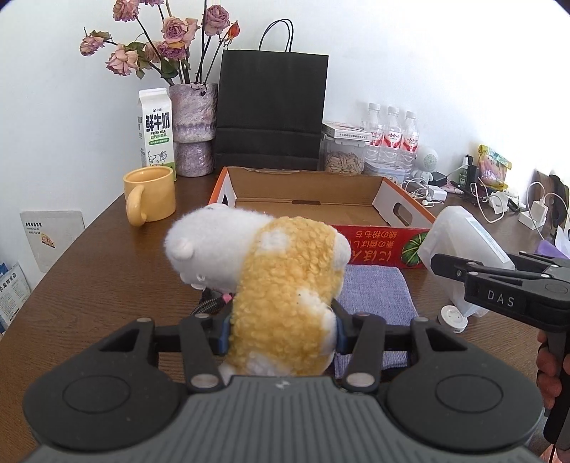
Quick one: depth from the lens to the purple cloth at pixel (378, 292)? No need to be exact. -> 0.25 metres.
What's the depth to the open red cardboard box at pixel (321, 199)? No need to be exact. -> 0.53 metres.
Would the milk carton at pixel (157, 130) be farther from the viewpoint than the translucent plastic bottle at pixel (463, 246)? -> Yes.
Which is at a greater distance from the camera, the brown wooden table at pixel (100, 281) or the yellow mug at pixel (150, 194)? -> The yellow mug.
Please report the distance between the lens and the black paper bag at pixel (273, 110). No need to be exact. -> 0.57 metres.
